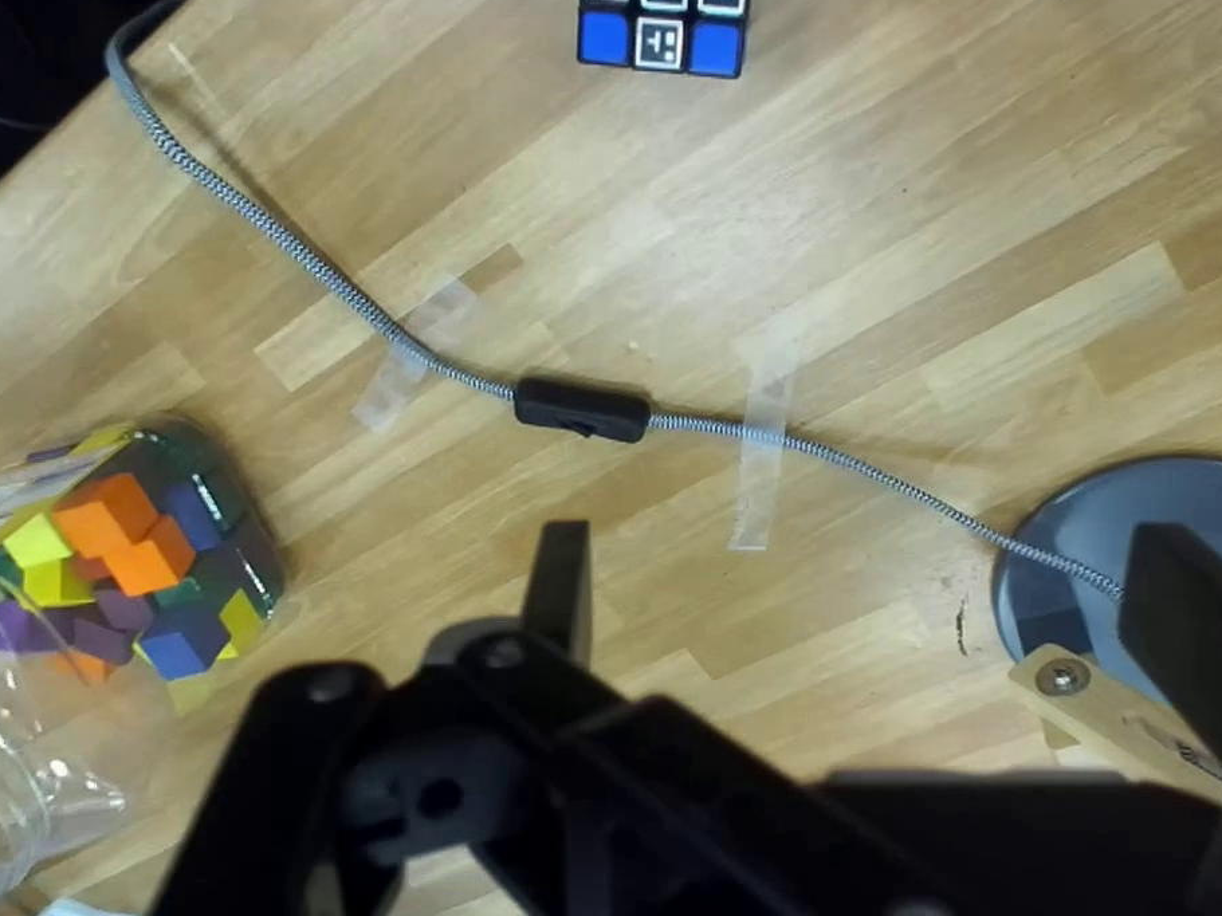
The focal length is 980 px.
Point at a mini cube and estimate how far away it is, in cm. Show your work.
Location: (103, 518)
Opposite edges: (88, 484), (120, 547)
Size in pixels = sqrt((120 - 88)^2 + (547 - 484)^2) = 71 px
Physical size ≈ 2.9 cm
Distance from the camera = focal length * physical size / size in pixels = 980 * 2.9 / 71 = 40.0 cm
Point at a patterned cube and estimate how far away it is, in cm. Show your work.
Location: (663, 8)
Opposite edges: (580, 7), (749, 14)
Size in pixels = sqrt((749 - 580)^2 + (14 - 7)^2) = 169 px
Physical size ≈ 5.4 cm
Distance from the camera = focal length * physical size / size in pixels = 980 * 5.4 / 169 = 31.3 cm
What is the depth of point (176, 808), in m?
0.615
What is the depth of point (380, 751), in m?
0.106
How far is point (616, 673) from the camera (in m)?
0.521
